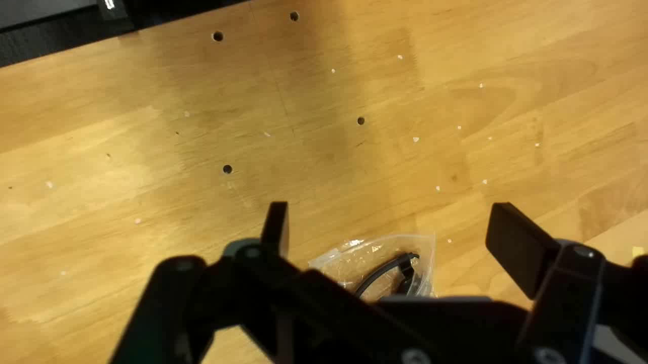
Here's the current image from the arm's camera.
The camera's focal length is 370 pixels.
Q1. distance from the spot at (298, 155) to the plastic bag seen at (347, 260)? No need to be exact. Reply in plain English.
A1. ~14 centimeters

